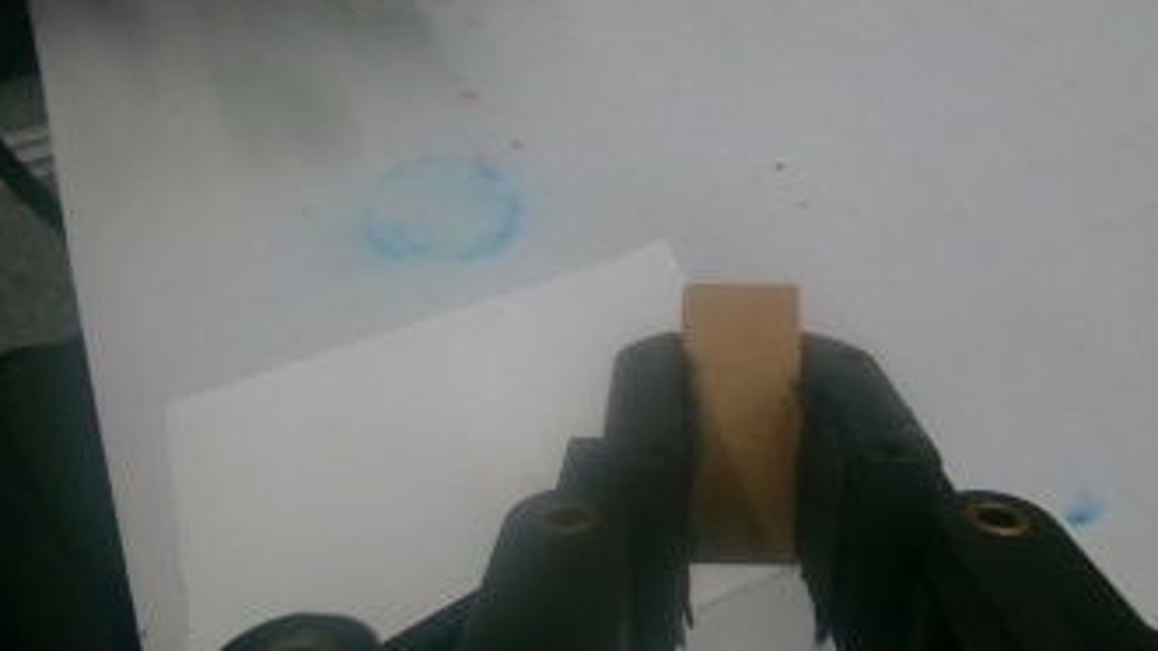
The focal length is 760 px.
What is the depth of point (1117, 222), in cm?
26.1
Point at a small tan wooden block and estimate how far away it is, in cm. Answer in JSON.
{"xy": [743, 400], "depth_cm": 10.2}
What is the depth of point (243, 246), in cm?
23.1
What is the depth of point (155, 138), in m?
0.250
